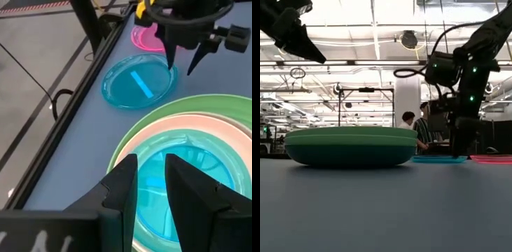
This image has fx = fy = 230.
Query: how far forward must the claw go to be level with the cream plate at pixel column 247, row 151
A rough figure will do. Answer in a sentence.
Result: The remaining forward travel before the fingers are even with the cream plate at pixel column 247, row 151 is 6 inches.
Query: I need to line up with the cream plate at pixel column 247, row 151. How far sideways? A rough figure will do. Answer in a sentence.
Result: Seen from the wrist camera, the cream plate at pixel column 247, row 151 is offset from the fingertips by 5 inches right.
